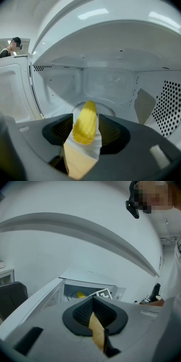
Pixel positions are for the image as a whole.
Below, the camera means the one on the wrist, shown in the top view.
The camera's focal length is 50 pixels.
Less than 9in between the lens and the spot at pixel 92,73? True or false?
false
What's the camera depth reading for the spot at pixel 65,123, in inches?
2.6
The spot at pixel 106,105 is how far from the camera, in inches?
10.2
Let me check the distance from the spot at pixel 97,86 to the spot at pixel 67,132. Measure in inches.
10.4
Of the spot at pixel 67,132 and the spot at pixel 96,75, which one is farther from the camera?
spot at pixel 96,75
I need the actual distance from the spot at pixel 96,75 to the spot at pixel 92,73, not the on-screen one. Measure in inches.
1.1
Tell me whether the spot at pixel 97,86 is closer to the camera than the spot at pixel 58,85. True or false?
false
